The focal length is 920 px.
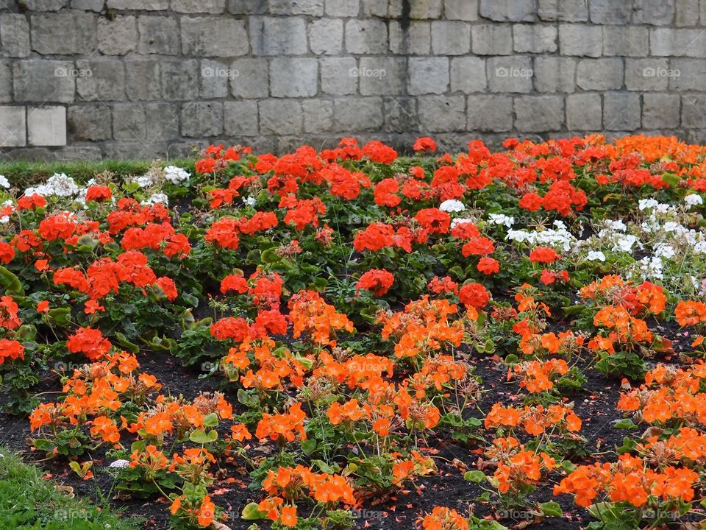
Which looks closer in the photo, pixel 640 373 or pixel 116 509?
pixel 116 509

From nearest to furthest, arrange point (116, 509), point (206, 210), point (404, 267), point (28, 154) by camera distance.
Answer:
point (116, 509)
point (404, 267)
point (206, 210)
point (28, 154)

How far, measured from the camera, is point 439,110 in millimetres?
9680

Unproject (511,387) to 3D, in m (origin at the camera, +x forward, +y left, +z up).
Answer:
(4.20, -0.73, -0.56)

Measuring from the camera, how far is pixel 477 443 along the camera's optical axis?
3781 millimetres

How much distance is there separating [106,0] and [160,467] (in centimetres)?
621

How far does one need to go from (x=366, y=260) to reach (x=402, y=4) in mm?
4919

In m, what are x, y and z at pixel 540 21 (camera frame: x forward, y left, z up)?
(9.88, -2.03, 2.62)

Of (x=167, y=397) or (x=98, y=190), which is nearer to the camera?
(x=167, y=397)

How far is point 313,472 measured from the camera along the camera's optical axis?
11.3 feet

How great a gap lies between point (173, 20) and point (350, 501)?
6571 mm

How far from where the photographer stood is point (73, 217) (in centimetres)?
489

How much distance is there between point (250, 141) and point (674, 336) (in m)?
5.36

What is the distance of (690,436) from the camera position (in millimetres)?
3264

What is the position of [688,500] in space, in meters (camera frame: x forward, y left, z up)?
(2.90, -1.06, -0.74)

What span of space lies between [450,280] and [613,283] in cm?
83

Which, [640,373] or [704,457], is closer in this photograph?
[704,457]

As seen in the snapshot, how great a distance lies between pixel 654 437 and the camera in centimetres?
339

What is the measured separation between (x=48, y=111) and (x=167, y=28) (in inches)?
53.0

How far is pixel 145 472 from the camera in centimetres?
328

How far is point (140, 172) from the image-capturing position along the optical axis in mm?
7543

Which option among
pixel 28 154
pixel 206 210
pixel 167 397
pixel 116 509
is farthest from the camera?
pixel 28 154

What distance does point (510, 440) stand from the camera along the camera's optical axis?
10.8 feet
